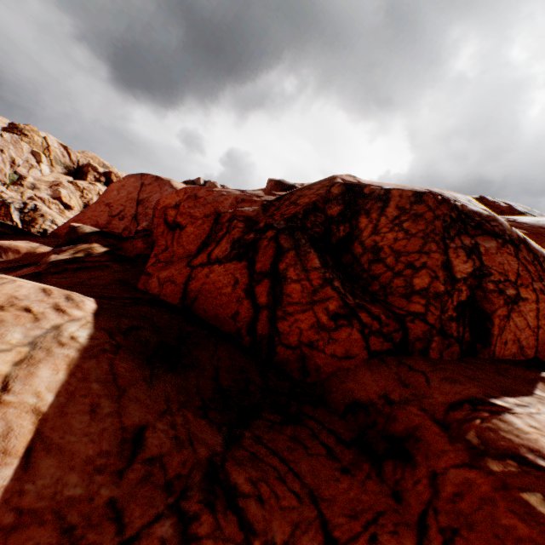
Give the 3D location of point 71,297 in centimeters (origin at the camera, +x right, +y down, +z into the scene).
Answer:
(-436, 55, 593)

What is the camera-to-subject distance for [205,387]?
6.26m

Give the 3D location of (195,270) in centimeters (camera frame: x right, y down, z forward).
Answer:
(-316, -9, 1117)

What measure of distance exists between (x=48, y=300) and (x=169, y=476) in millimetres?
4210

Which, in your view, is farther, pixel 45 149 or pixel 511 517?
pixel 45 149

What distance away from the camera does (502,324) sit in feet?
29.2

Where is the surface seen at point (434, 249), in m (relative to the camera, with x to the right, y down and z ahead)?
(5.29, -0.76, 8.88)

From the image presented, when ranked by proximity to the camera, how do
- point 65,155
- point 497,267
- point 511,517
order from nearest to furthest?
1. point 511,517
2. point 497,267
3. point 65,155

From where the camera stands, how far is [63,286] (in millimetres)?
10234

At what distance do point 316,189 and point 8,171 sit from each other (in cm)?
5202

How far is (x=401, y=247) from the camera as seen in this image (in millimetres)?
9281

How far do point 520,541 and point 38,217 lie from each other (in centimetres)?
4115

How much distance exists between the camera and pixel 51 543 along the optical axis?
136 inches

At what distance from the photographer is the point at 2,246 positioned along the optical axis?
17.8 meters

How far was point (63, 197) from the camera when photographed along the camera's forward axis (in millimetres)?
43500

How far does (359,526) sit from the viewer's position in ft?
16.7

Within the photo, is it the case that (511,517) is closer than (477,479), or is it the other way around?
(511,517)

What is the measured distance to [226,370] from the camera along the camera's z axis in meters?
7.62

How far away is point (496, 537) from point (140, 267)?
16.3 m

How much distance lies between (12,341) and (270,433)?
5278 millimetres

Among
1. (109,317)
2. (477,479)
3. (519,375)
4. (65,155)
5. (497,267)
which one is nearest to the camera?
(477,479)

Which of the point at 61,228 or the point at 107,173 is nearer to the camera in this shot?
the point at 61,228

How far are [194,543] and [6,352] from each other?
438cm
